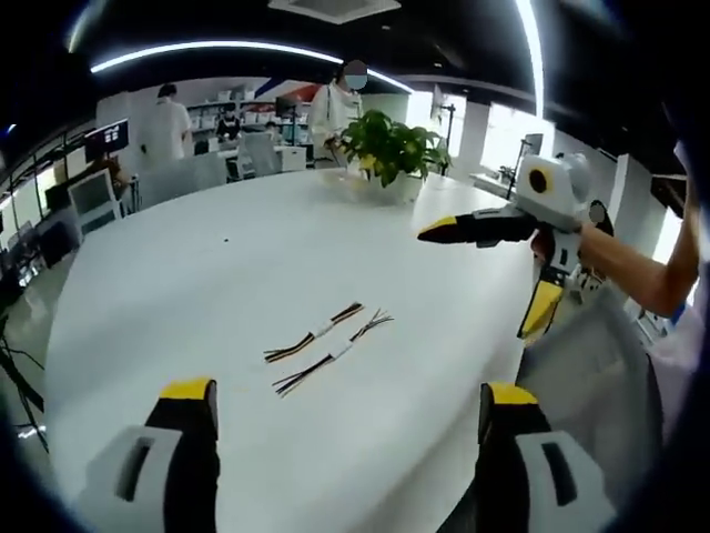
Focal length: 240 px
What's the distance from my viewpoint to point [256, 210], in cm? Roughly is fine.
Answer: Roughly 64 centimetres.
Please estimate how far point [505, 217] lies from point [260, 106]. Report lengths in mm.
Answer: approx 6103 millimetres
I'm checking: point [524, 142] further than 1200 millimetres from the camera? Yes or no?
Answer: yes
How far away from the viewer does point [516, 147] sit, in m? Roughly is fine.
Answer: Maybe 3.63 metres.
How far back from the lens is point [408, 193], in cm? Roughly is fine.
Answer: Point [408, 193] sits about 75 centimetres away.
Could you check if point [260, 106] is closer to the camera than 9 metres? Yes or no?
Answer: yes
